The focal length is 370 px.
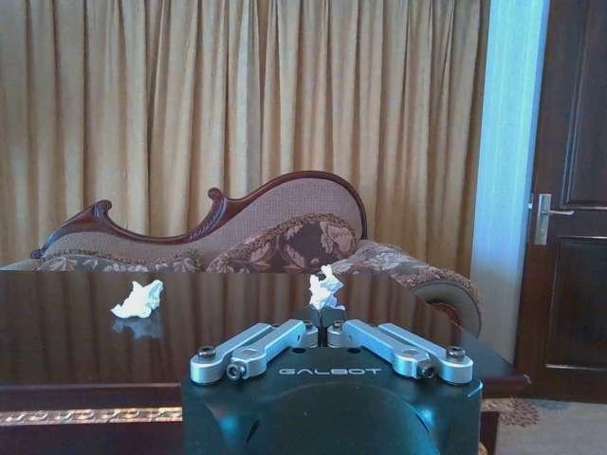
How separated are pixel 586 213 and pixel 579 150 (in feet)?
0.96

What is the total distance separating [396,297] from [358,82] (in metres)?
2.18

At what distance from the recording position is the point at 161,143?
2.40 metres

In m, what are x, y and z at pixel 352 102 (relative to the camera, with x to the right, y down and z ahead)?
(0.358, -0.854, 2.492)

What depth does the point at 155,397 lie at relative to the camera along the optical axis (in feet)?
1.17

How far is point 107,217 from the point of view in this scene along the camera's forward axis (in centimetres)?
189.1

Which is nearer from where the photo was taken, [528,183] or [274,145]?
[528,183]

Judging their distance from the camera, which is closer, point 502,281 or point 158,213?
point 502,281

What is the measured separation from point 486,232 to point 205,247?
1570 mm

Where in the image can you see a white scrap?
[324,287]

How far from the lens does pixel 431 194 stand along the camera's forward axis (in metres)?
2.62

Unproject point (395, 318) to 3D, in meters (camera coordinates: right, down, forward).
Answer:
(0.143, 0.132, 0.553)

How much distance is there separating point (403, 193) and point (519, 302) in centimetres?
108.1

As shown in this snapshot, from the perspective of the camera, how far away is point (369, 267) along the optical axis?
1437 mm

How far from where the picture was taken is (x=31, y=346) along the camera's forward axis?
424mm

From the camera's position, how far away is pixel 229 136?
2408 mm

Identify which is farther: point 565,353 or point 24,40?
point 24,40

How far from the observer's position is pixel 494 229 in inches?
80.28
